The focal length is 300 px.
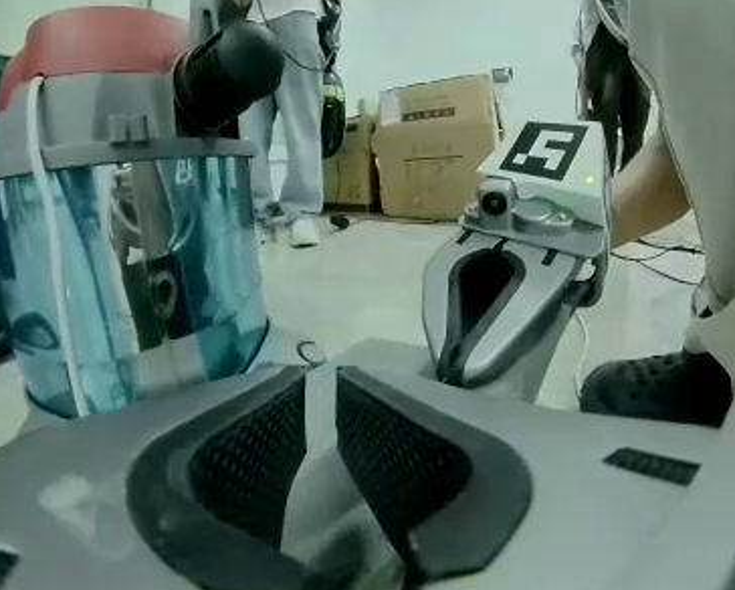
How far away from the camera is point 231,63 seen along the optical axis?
0.123m

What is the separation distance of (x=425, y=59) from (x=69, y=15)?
3078 mm

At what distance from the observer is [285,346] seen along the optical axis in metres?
0.340

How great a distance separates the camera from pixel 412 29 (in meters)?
2.223

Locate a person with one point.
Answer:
(287,47)

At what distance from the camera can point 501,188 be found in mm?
195

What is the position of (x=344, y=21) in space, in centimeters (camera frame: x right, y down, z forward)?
(-11.4, -208.7, 176.1)

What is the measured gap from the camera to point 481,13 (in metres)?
1.938

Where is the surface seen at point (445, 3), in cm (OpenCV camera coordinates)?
(83.7, -259.4, 200.3)

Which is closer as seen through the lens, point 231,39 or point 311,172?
point 231,39

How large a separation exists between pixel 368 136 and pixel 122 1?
1381mm

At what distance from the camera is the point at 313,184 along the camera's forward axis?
1.081 metres

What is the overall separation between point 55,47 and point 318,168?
103.2 cm

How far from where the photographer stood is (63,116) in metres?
0.114

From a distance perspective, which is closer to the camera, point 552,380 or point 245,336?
point 245,336

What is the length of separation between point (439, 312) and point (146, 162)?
0.705ft

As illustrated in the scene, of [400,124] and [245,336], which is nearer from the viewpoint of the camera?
[245,336]

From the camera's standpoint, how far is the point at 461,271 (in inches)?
8.02
